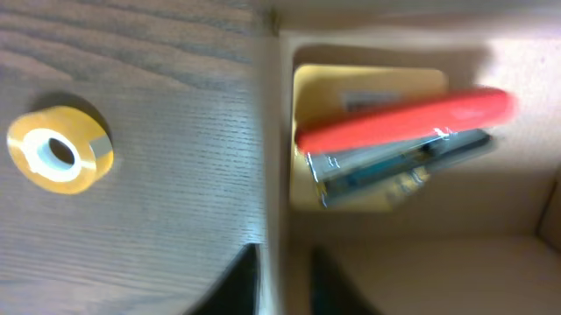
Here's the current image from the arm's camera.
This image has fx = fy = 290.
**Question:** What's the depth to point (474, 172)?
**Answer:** 186 millimetres

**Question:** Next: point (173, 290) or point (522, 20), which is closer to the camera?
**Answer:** Point (522, 20)

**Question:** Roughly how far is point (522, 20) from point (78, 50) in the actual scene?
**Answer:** 251 millimetres

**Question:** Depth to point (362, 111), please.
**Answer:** 139 millimetres

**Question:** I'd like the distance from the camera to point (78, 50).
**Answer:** 169 millimetres

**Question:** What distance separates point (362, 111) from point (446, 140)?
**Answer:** 48 millimetres

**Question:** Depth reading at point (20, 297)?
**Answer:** 262 millimetres

